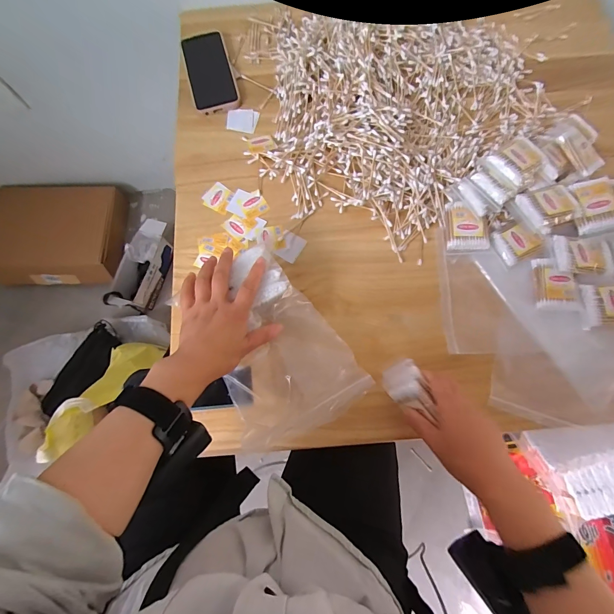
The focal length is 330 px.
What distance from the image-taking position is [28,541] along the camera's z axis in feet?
0.63

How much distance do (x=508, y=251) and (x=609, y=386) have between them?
0.22 metres

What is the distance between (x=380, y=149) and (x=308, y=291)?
240mm

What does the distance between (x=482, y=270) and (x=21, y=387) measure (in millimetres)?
1221

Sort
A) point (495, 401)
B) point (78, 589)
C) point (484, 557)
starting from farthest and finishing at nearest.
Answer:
point (495, 401) > point (484, 557) > point (78, 589)

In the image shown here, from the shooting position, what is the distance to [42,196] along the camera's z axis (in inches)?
41.58

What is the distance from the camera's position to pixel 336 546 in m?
0.35

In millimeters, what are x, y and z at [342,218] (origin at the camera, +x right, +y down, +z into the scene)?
(55, -135, 503)

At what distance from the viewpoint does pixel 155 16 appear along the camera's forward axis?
0.99 m

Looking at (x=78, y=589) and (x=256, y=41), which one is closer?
(x=78, y=589)

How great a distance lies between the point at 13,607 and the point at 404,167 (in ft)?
1.86

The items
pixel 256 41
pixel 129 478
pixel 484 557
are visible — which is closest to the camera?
pixel 129 478

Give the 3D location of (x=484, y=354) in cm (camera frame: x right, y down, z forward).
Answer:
(24.0, 6.5, 44.2)

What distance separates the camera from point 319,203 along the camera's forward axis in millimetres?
510

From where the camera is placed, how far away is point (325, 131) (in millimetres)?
502

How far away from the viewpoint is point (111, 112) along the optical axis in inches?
39.03

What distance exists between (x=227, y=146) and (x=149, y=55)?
0.78m

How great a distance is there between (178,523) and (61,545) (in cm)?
27.5

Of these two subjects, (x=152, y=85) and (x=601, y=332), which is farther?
(x=152, y=85)

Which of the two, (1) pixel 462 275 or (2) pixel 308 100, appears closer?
(1) pixel 462 275

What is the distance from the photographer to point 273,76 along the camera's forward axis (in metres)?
0.57

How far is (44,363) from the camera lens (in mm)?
934

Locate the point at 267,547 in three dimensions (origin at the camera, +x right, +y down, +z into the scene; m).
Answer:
(-0.037, 0.223, 0.303)
